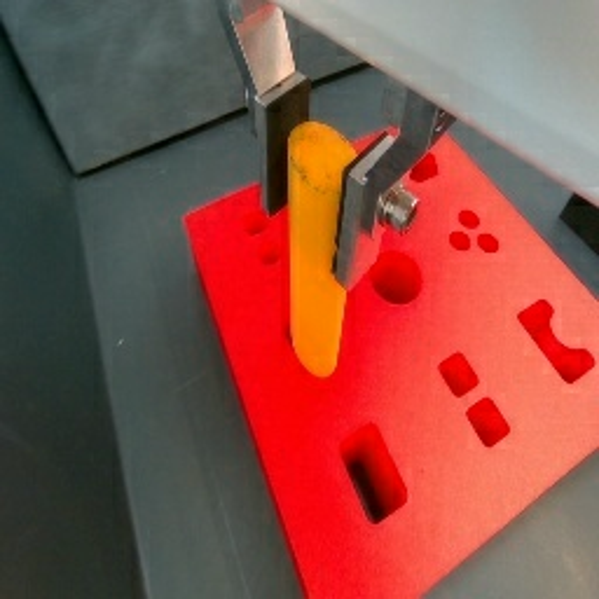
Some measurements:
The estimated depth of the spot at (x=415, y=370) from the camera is 218 millimeters.
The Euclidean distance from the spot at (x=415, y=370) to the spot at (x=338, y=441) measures 58 millimeters.
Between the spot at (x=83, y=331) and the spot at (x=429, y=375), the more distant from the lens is the spot at (x=83, y=331).
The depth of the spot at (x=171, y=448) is 247 millimeters.
